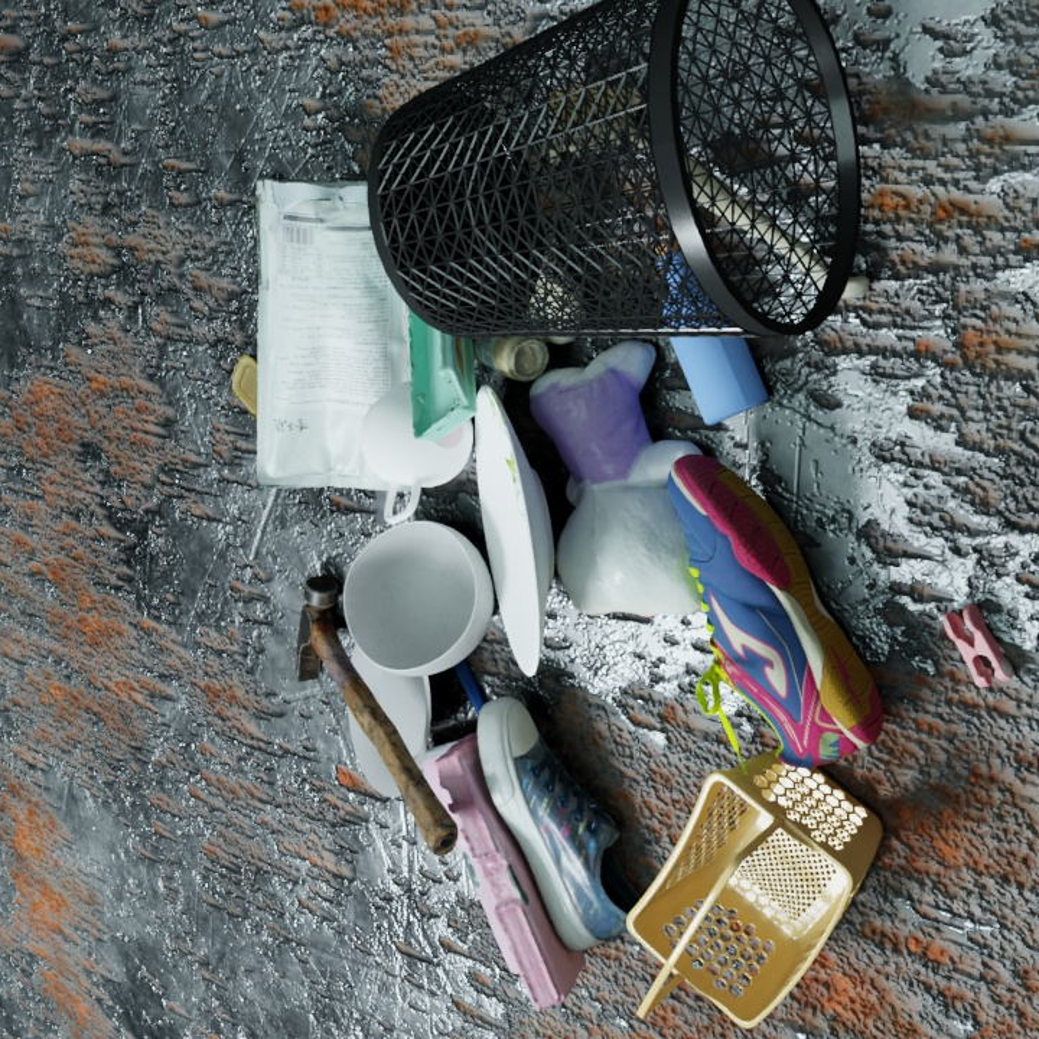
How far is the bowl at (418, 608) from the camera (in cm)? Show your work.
Opposite edges: (418, 520), (418, 676)
Real size ~ 13.6 cm
Size in the image = 676 - 520 = 156 px
Focal length ~ 1320 px
Depth = focal length * real size / size in the image = 1320 * 13.6 / 156 = 115.1 cm
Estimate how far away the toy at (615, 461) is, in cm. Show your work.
Opposite edges: (617, 344), (664, 617)
Real size ~ 20.9 cm
Size in the image = sqrt((664 - 617)**2 + (617 - 344)**2) = 277 px
Depth = focal length * real size / size in the image = 1320 * 20.9 / 277 = 99.6 cm
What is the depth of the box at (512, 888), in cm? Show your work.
Opposite edges: (438, 747), (563, 1001)
Real size ~ 25.4 cm
Size in the image = sqrt((563 - 438)**2 + (1001 - 747)**2) = 283 px
Depth = focal length * real size / size in the image = 1320 * 25.4 / 283 = 118.5 cm
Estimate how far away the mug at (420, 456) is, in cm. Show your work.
Opposite edges: (380, 513), (472, 430)
Real size ~ 10.3 cm
Size in the image = sqrt((472 - 380)**2 + (513 - 430)**2) = 124 px
Depth = focal length * real size / size in the image = 1320 * 10.3 / 124 = 109.6 cm
